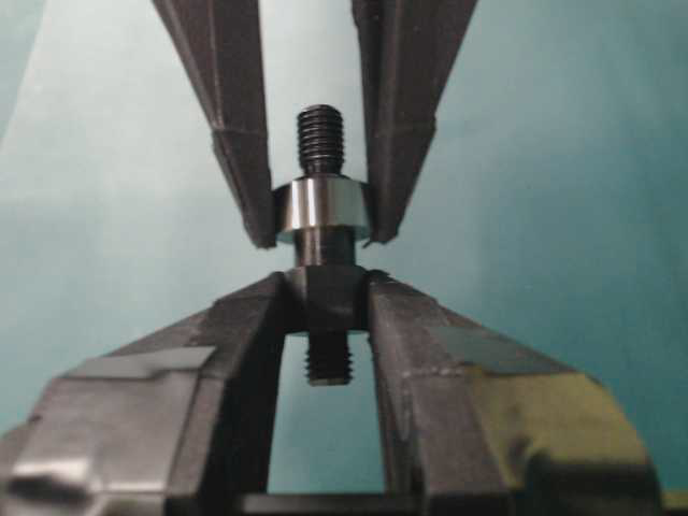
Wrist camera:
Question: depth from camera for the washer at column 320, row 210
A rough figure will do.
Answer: 6 inches

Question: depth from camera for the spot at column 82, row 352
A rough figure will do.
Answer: 10 inches

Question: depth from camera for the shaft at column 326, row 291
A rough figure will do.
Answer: 6 inches

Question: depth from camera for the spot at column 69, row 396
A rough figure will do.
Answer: 3 inches

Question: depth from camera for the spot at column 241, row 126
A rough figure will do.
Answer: 5 inches

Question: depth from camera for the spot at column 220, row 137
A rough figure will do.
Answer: 5 inches

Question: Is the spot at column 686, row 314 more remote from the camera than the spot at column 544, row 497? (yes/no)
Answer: yes

